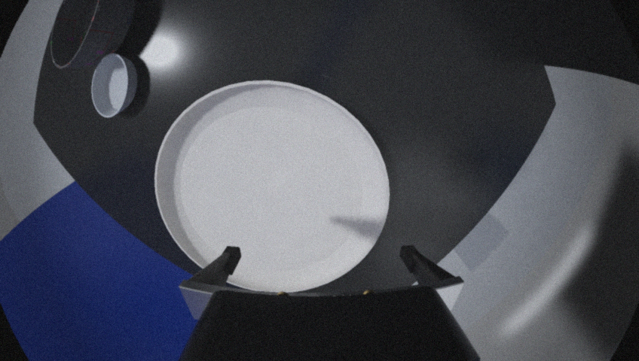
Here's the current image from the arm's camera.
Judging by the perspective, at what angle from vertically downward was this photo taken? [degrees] About 25 deg.
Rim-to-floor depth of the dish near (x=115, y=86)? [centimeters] About 1.9cm.
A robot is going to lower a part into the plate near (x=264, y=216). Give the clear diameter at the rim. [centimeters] About 24.5cm.
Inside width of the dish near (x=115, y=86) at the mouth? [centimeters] About 6.7cm.
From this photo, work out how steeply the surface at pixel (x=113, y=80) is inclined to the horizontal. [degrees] About 0 deg.
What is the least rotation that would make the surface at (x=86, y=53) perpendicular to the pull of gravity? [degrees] About 90 deg.
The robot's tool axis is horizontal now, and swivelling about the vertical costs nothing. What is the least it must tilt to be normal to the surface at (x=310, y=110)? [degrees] About 69 deg.
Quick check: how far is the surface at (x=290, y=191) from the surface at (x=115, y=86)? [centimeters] About 24.6cm.
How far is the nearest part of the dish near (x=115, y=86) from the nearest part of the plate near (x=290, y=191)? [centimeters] About 7.0cm.
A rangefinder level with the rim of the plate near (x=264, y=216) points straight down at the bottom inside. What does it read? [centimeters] About 1.9cm.
